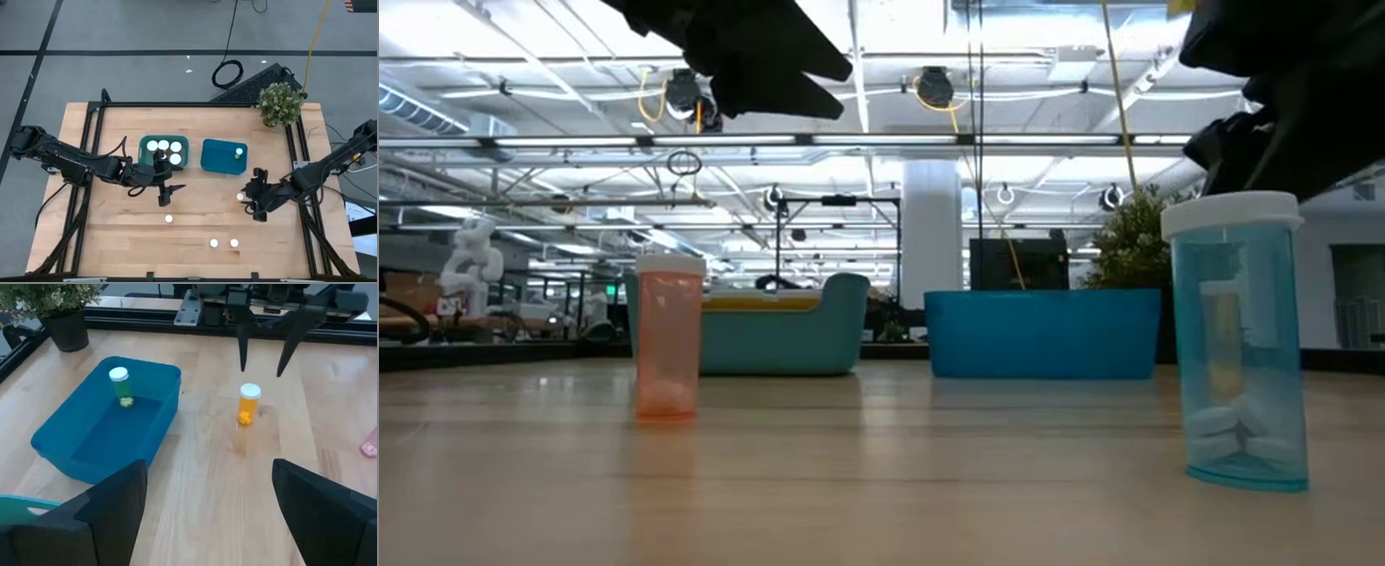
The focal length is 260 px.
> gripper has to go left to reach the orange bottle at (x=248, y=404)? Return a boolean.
false
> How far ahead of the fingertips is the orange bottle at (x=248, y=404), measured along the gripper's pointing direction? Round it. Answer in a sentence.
In the gripper's forward direction, the gap from the tips to the orange bottle at (x=248, y=404) measures 24 centimetres.
